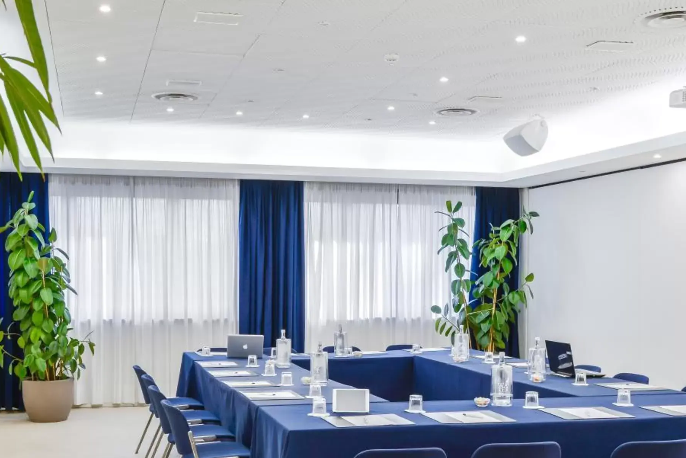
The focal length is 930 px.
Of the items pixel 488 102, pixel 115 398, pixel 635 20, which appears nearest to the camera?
pixel 635 20

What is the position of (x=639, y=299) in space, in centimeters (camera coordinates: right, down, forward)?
(299, 71, 929)

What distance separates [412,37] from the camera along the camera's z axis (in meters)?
6.26

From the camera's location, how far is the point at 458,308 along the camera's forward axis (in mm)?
11476

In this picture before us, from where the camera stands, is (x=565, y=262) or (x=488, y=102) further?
(x=565, y=262)

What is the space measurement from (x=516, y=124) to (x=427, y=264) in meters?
2.65

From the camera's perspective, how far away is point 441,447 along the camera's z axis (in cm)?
457

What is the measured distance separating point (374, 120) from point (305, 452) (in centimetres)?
585

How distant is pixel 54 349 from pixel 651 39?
6.44m

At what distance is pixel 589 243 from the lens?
33.8 ft

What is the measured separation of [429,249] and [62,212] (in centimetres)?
446

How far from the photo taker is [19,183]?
34.7ft

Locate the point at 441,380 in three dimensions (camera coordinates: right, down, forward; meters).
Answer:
(0.83, 1.27, 7.74)

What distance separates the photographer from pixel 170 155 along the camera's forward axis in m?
10.7

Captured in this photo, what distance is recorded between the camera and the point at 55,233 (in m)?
9.76

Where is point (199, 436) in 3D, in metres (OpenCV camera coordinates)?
(-0.88, 1.28, 5.69)

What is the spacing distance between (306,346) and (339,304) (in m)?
0.66

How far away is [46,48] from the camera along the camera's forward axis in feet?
21.2

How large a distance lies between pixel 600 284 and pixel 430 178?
234cm

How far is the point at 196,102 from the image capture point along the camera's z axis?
8.78 meters

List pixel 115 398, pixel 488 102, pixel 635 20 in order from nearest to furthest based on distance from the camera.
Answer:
pixel 635 20, pixel 488 102, pixel 115 398

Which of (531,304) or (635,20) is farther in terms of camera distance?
(531,304)

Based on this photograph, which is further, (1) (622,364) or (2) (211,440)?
(1) (622,364)
